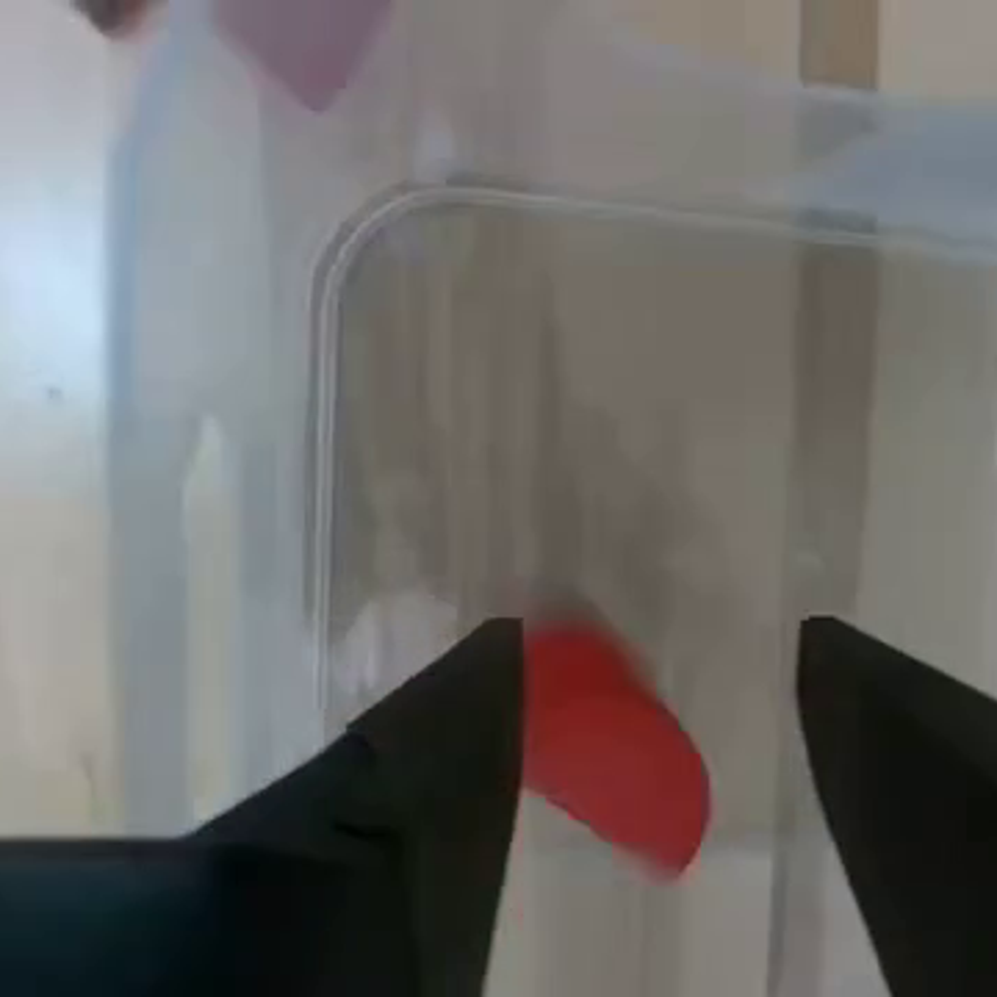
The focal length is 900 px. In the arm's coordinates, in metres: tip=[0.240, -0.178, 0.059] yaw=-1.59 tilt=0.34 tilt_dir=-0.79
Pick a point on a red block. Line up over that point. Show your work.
Red block: pixel (610, 776)
Going straight down, the gripper lands at: (559, 580)
Gap right in the image ≈ 0.004 m
Gap up in the image ≈ -0.027 m
Image right, in the arm's axes = (cos(yaw), sin(yaw)) = (cos(-1.59), sin(-1.59)) = (-0.019, -1.000)
Image up, in the arm's axes = (-sin(yaw), cos(yaw)) = (1.000, -0.019)
Move = gap right · image right + gap up · image up = 0.004 · (-0.019, -1.000) + (-0.027) · (1.000, -0.019) = (-0.027, -0.003) m
Goal = tip + move = (0.240, -0.178) + (-0.027, -0.003) = (0.213, -0.181) m
Distance to move = √((-0.027)² + (-0.003)²) = 0.027 m
Already lined up (within 0.02 m)? 0.027 ≥ 0.02, so no
